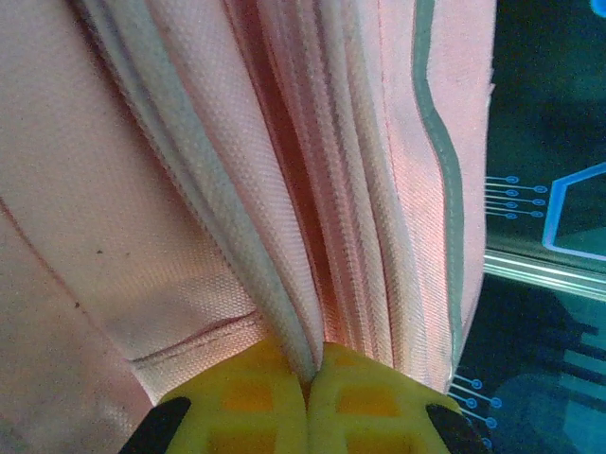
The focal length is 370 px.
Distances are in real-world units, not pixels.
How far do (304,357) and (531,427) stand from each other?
2.550ft

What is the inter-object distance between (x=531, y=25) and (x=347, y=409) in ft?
1.42

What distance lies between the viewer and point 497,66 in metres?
0.41

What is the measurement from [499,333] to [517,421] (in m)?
0.16

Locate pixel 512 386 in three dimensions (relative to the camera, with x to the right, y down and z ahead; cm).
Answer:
(39.3, 30.0, 68.4)

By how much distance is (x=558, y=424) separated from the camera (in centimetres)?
63.2

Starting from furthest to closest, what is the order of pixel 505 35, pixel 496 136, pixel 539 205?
pixel 539 205
pixel 496 136
pixel 505 35

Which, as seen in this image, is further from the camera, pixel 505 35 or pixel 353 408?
pixel 505 35

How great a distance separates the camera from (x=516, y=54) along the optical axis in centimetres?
38.9

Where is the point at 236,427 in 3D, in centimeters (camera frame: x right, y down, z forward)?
(-1.1, 3.2, 5.8)

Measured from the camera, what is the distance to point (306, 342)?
0.225 feet

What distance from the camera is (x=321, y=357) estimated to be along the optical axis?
78 mm

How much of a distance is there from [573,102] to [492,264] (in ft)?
1.47

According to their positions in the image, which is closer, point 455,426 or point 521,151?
point 455,426

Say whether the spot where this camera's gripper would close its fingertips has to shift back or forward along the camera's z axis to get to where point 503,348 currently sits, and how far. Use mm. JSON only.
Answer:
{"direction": "forward", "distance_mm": 628}

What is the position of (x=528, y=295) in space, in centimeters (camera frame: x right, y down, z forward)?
(46.1, 14.1, 74.6)

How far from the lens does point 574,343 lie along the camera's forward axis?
676mm

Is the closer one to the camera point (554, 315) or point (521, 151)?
point (521, 151)

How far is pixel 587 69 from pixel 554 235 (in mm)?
362

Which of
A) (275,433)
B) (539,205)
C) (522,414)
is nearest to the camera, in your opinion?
(275,433)

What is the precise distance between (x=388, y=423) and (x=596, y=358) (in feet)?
2.66

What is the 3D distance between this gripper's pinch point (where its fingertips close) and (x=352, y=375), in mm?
24

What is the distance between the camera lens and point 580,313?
2.273ft

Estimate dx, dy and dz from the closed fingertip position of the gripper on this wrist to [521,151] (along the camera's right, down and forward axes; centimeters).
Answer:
(30.2, -13.8, 41.4)

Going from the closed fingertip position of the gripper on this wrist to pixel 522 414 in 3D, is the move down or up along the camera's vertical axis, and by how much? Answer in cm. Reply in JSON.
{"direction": "down", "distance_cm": 30.6}

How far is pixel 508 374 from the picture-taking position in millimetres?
696

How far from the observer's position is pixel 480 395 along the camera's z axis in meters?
0.70
